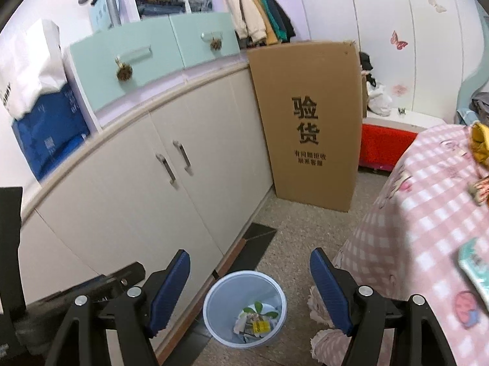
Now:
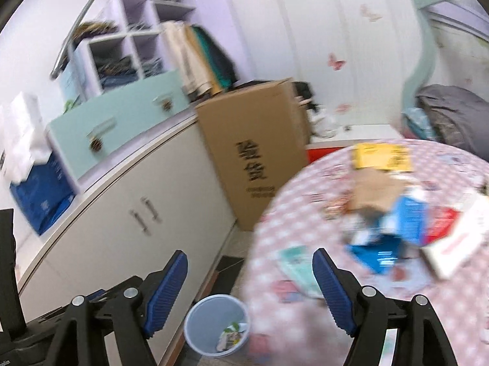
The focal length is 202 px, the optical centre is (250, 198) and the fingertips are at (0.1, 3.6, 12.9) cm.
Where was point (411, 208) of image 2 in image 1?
out of view
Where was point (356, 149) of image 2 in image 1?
[474, 128]
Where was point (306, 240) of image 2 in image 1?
[468, 229]
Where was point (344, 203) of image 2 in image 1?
out of view
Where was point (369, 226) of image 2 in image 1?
out of view
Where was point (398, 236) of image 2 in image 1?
out of view
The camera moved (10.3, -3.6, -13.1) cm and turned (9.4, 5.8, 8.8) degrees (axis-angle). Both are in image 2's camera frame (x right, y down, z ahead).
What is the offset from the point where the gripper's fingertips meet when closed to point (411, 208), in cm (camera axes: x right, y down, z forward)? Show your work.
Same point in image 1: out of view, so can't triangulate
Depth ≈ 15.8 cm
Right of the camera ≈ 16.6 cm
Down from the camera ≈ 1.0 cm
From the fingertips = (right, down, depth) − fingertips = (16.6, 1.0, 15.8) − (0.1, 3.6, 12.9) = (16.5, -2.6, 2.9) cm
Would closing now pinch that exact spot? no
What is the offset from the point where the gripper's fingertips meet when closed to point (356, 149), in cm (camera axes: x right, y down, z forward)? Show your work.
Same point in image 1: (474, 128)
Lens distortion: too large to triangulate
Depth ≈ 29.0 cm
Right of the camera ≈ 17.4 cm
Down from the camera ≈ -8.1 cm
From the fingertips = (right, down, depth) − fingertips = (17.4, -8.1, 29.0) − (0.1, 3.6, 12.9) = (17.3, -11.7, 16.1) cm
Would closing now pinch that exact spot? no
